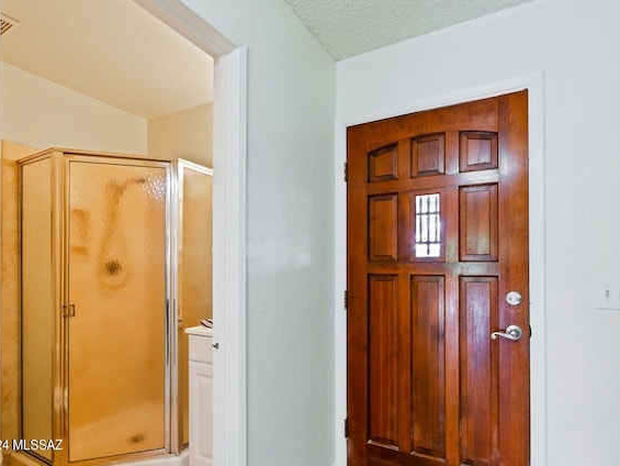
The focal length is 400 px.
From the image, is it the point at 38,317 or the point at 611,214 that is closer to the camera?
the point at 611,214

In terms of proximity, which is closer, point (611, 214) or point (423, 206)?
point (611, 214)

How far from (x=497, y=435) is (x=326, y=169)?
1.49 meters

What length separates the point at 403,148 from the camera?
6.67ft

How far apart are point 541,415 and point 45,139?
3331 mm

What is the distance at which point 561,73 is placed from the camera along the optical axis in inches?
64.7

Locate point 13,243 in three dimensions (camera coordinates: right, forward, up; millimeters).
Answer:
(-1782, 2440, -62)

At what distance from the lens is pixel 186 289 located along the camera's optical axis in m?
2.66

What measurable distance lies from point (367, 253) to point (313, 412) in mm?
843

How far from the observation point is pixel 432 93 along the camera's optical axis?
6.38 ft

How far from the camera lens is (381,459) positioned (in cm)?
203

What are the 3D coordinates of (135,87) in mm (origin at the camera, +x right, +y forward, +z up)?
(-1245, 2874, 1040)

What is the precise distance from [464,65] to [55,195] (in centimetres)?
233

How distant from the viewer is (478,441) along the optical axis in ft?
5.79

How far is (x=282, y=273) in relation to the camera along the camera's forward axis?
1728 millimetres

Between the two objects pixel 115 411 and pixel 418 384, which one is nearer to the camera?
pixel 418 384

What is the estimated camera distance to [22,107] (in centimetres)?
268

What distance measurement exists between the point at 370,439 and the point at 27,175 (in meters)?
2.53

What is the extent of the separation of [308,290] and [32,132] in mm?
2227

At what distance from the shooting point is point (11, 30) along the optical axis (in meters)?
2.18

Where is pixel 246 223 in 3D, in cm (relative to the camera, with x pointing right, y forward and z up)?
(-24, 149, 4)

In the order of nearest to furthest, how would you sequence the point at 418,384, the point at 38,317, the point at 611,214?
the point at 611,214
the point at 418,384
the point at 38,317

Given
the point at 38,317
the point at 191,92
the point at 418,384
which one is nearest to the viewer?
the point at 418,384
